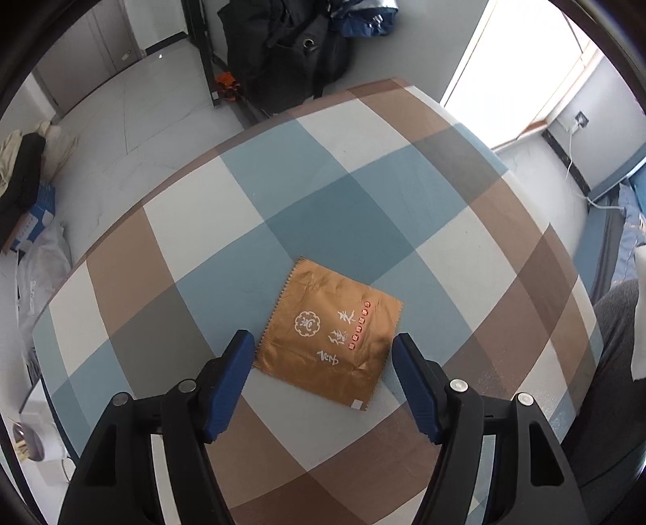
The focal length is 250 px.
> Camera distance of point (206, 145)?
67 centimeters
> Camera distance of the checked bench at (323, 189)?
15 centimeters
> Camera distance of point (242, 376)?
10 centimeters
> Camera distance of the gold wrapper at (329, 337)?
12 centimeters
> Camera distance of point (449, 296)?
14 centimeters
